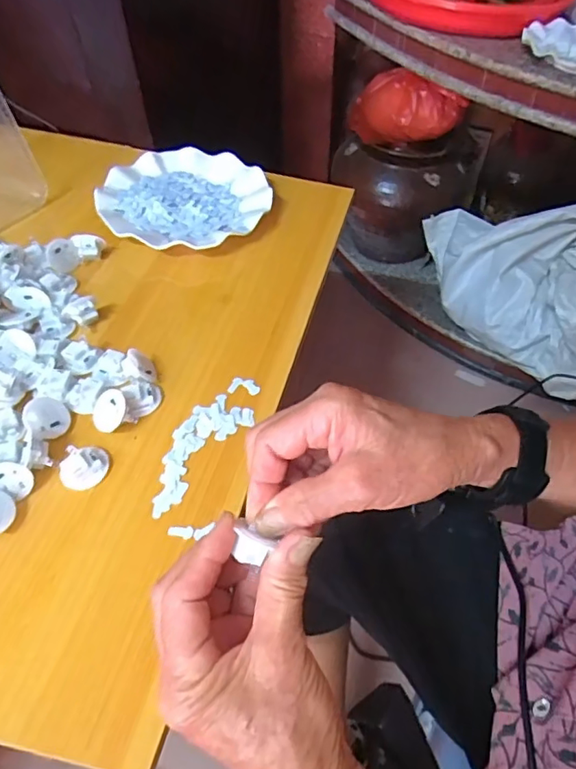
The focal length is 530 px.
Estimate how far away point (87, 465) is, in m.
0.374
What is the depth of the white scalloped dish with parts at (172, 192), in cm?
59.5
